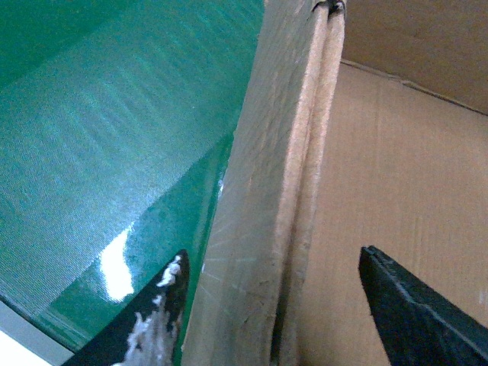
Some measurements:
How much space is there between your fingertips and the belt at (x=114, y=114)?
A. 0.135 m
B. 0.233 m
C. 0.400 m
B
